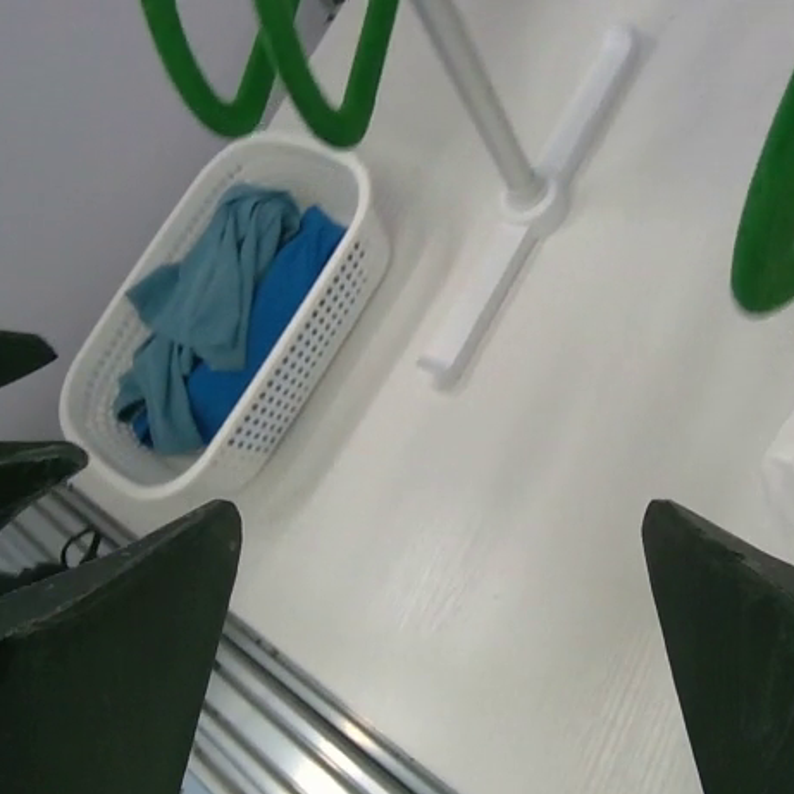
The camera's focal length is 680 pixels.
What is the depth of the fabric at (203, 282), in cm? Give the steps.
Actual size ≈ 27.1 cm
Edge pixels: (143, 439), (242, 185)
Size in the image = √((242 − 143)² + (439 − 185)²) = 273 px
Distance = focal length × actual size / size in the image = 680 × 27.1 / 273 = 67.5 cm
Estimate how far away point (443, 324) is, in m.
0.57
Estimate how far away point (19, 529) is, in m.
0.74
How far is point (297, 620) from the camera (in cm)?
55.3
